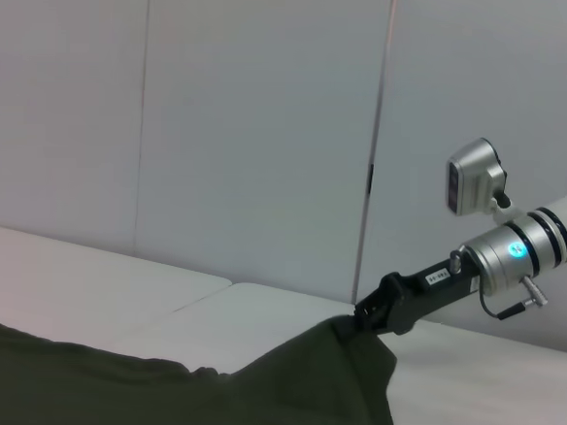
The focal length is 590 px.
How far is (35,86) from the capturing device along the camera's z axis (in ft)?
3.330

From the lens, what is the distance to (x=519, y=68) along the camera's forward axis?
0.739m

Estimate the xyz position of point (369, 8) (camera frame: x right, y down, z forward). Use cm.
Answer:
(11.4, -27.2, 79.6)

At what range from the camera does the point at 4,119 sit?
104.6 cm

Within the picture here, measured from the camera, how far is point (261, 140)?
2.882ft

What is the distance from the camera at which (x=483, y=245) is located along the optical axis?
21.94 inches

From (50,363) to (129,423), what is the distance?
0.438ft

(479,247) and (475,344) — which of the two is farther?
(475,344)

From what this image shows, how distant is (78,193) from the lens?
3.326ft

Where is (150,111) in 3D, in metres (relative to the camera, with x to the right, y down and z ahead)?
(-0.212, -0.161, 0.942)

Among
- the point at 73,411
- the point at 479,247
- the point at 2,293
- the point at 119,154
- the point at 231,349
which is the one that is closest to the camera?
the point at 73,411

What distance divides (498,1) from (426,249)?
32.6 cm

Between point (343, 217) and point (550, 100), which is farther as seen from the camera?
point (343, 217)

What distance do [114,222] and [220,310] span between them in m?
0.328

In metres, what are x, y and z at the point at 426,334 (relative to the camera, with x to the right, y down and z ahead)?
(0.181, 0.154, 0.751)

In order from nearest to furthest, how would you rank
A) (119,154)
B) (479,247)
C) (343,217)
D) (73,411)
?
(73,411)
(479,247)
(343,217)
(119,154)

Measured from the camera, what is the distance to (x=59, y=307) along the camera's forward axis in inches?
27.89

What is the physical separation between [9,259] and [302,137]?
467 mm

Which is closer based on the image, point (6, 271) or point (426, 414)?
point (426, 414)

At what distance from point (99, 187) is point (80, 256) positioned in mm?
126

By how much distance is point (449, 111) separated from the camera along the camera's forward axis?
0.776 m

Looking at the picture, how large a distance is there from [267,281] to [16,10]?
629 millimetres

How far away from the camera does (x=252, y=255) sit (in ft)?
2.981
